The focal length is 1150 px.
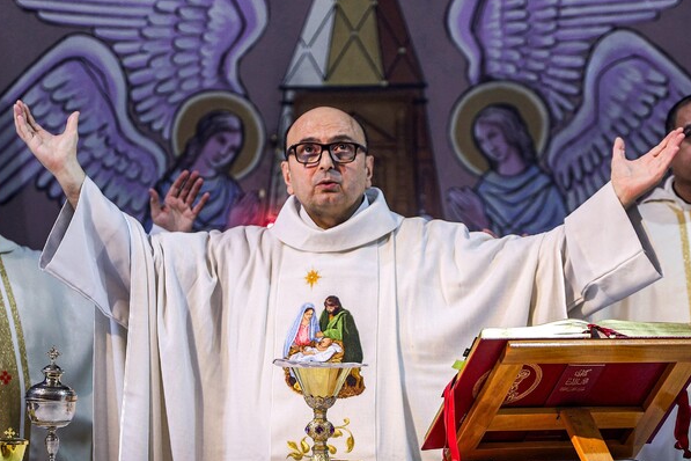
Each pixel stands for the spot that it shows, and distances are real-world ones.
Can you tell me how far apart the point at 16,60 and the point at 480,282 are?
3159 mm

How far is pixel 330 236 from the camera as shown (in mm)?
4896

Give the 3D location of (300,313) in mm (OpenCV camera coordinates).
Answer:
(-187, 342, 4764)

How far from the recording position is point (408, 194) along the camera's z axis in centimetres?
637

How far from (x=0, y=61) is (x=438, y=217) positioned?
103 inches

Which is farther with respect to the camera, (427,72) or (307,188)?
(427,72)

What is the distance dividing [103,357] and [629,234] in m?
2.19

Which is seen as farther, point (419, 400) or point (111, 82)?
point (111, 82)

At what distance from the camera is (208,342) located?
15.6 feet

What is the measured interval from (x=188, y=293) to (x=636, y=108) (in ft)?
9.67

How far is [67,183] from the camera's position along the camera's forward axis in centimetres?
446

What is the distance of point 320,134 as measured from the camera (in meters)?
4.85

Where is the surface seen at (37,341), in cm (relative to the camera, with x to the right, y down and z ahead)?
(-157, 56, 587)

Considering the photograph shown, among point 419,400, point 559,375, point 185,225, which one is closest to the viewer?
point 559,375

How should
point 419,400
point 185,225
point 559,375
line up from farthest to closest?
point 185,225, point 419,400, point 559,375

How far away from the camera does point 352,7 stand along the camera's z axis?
21.4 feet

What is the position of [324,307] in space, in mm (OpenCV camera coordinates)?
(-87, 319, 4784)

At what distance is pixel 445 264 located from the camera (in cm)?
488

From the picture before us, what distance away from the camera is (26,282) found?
5.95 m

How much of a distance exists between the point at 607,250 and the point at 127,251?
191 cm

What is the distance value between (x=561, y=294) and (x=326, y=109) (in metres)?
1.28

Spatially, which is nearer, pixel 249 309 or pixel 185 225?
pixel 249 309

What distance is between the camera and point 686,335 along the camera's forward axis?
10.4 feet
